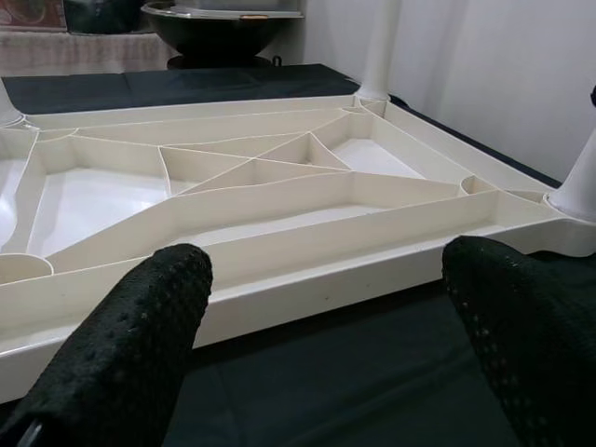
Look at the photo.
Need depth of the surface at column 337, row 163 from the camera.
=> 373 millimetres
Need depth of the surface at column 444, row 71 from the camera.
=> 555 millimetres
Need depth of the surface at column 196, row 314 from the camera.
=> 88 millimetres
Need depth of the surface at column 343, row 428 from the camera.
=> 178 millimetres
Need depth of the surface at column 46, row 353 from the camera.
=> 161 millimetres
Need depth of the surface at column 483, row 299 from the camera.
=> 82 millimetres
